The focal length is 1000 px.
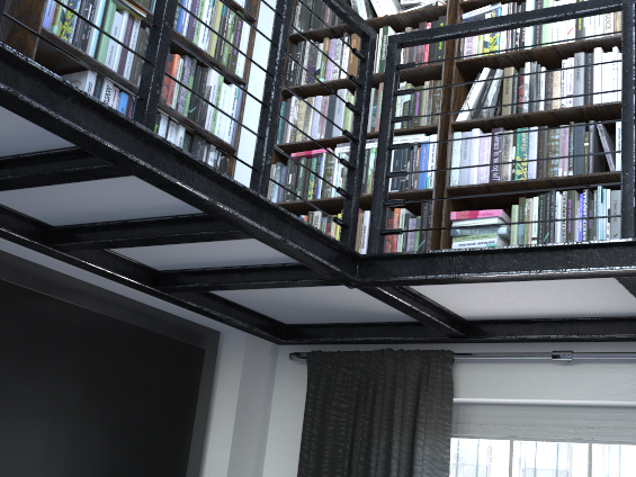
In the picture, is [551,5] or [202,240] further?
[551,5]

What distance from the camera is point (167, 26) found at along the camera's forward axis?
2563 millimetres

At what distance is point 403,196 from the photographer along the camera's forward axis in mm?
4141

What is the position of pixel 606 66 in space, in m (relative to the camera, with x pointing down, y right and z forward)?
(-0.67, 1.13, 3.82)

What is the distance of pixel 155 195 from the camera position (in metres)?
2.90

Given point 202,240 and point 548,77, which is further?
point 548,77

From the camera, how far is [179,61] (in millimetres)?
3648

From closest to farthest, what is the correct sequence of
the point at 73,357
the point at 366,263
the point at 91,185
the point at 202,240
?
the point at 91,185, the point at 202,240, the point at 366,263, the point at 73,357

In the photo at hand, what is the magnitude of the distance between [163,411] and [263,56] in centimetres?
165

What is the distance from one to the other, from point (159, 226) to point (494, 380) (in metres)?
1.57

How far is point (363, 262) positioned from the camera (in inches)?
132

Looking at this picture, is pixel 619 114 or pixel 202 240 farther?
pixel 619 114

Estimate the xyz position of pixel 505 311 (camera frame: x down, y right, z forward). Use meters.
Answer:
(0.28, 0.72, 3.79)

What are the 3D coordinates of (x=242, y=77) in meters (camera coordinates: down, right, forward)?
(-0.64, -0.30, 3.96)

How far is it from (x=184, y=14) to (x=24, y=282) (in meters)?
1.11

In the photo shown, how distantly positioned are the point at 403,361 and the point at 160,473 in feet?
3.45

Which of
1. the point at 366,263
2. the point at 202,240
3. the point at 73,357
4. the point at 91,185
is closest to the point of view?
the point at 91,185

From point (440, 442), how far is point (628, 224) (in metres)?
1.39

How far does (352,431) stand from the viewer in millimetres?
4104

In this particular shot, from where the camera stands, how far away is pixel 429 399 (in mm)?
3961

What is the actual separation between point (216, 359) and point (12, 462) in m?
1.16

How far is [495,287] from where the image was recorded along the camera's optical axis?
11.4ft

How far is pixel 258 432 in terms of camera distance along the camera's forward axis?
4387 mm
